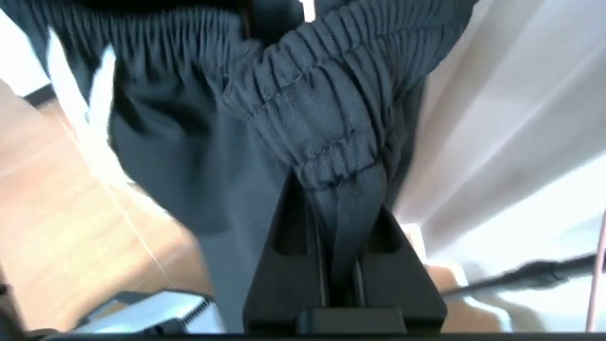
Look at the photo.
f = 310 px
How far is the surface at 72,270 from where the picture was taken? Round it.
~1.1 meters.
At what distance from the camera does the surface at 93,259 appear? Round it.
~1.2 meters.
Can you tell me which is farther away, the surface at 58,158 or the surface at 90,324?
The surface at 58,158.
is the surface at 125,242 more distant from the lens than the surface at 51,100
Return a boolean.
False
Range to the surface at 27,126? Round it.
~1.4 meters.
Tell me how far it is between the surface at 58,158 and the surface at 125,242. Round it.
~0.5 meters.
